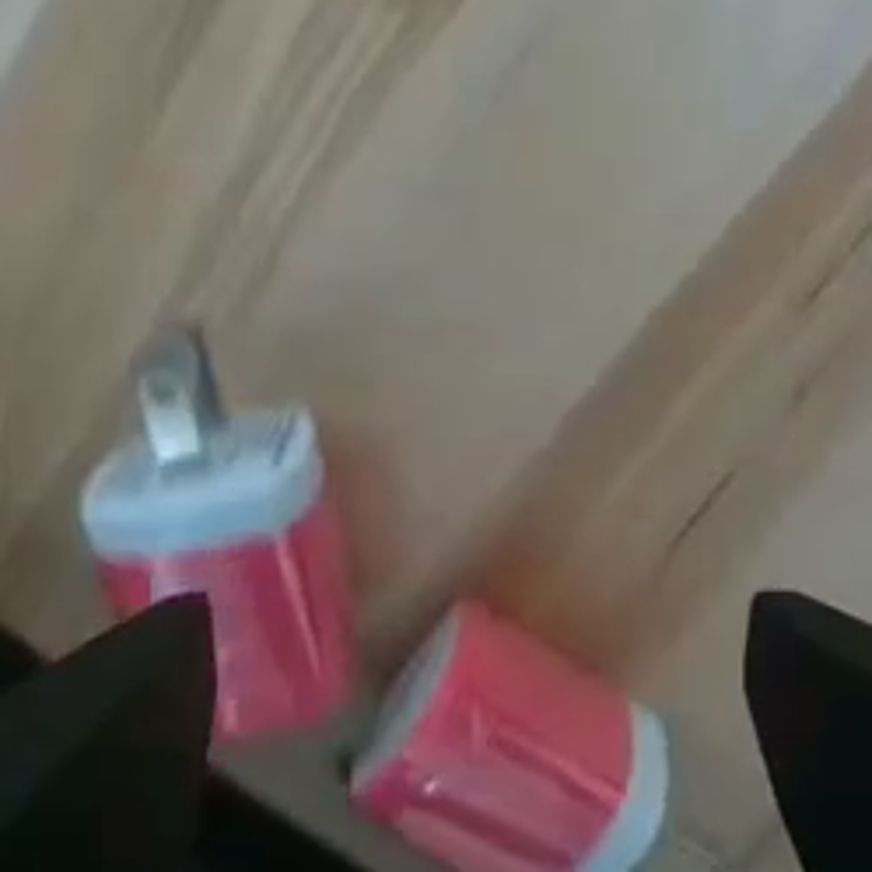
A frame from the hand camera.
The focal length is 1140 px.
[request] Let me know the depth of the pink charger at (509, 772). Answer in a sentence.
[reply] I'd say 5.9in.
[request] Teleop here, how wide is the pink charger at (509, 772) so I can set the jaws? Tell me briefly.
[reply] The pink charger at (509, 772): about 1.6in.
